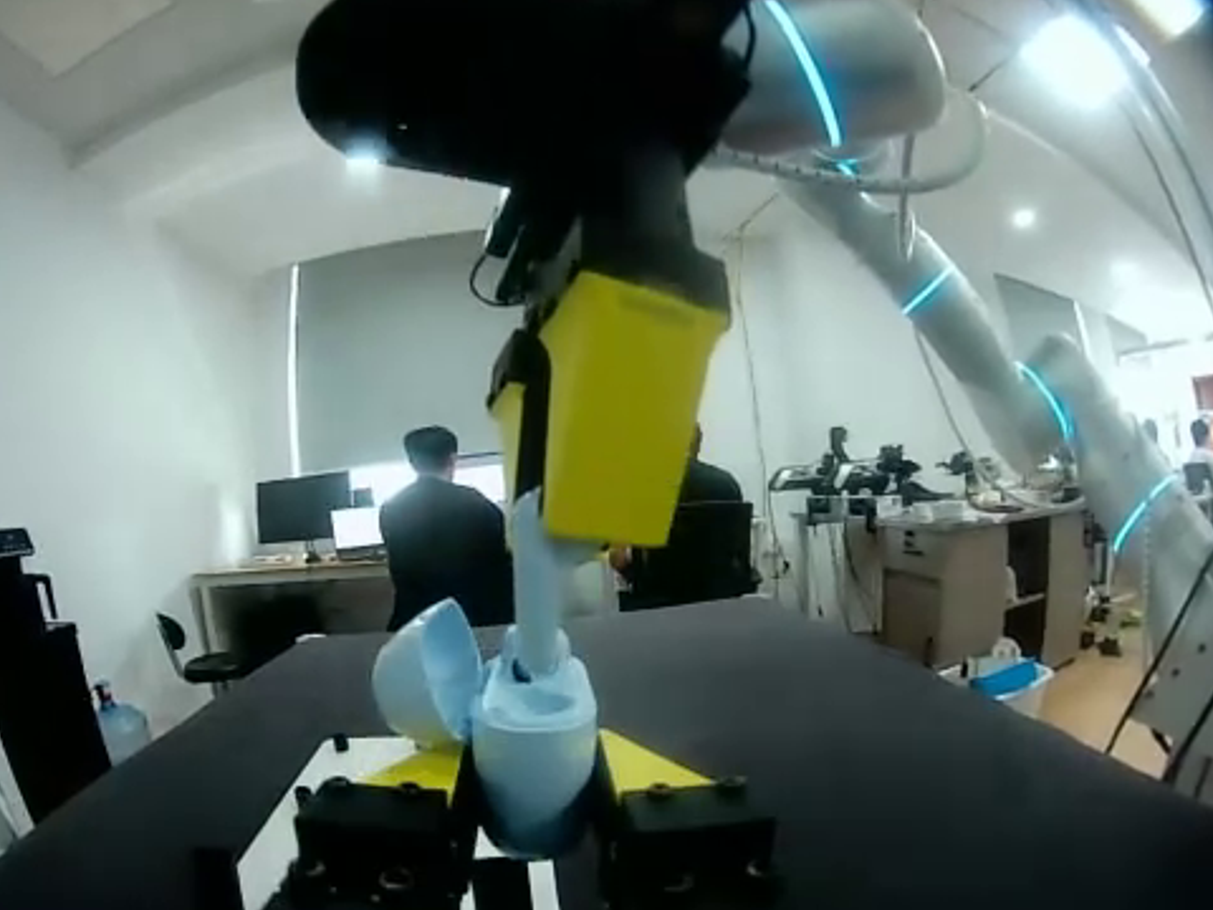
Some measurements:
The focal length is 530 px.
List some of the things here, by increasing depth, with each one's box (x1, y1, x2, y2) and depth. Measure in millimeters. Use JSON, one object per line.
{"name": "blue water bottle", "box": [94, 682, 152, 766], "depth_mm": 1227}
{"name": "black office chair", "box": [157, 614, 245, 690], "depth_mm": 1679}
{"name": "black office chair", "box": [622, 503, 758, 609], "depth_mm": 1730}
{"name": "wooden desk", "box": [190, 559, 389, 652], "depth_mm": 2078}
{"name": "computer monitor", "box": [331, 506, 384, 556], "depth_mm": 2353}
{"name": "computer monitor", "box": [255, 470, 351, 543], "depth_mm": 2502}

